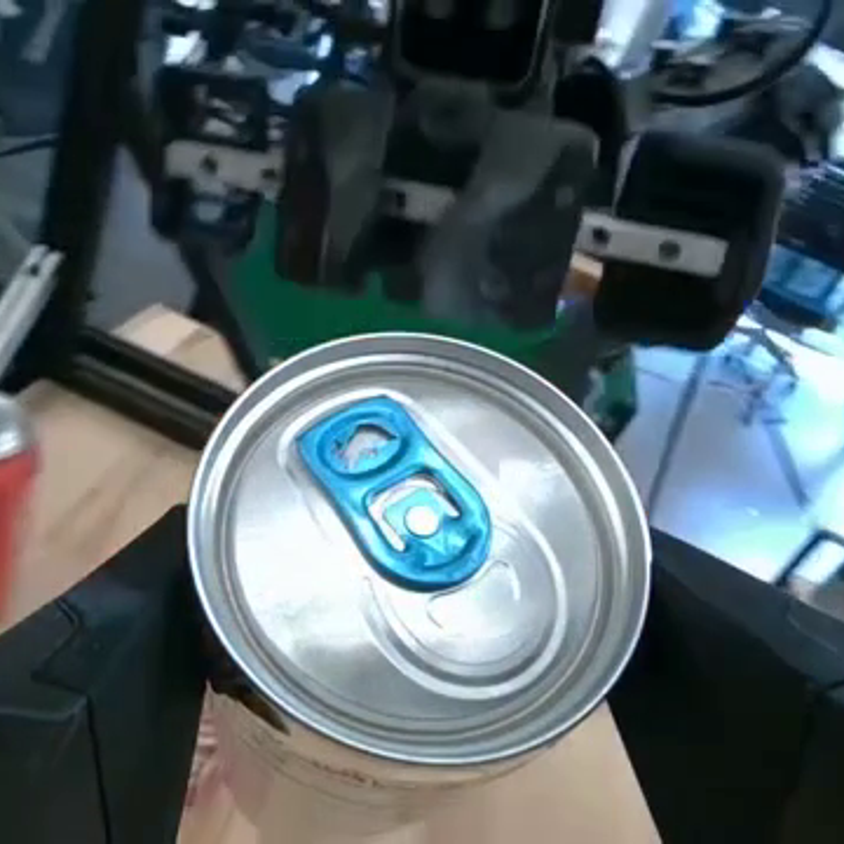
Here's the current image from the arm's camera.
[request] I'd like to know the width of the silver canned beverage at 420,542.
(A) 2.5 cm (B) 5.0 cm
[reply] B
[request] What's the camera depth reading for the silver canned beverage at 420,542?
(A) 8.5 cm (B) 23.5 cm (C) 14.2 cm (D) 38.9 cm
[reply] A
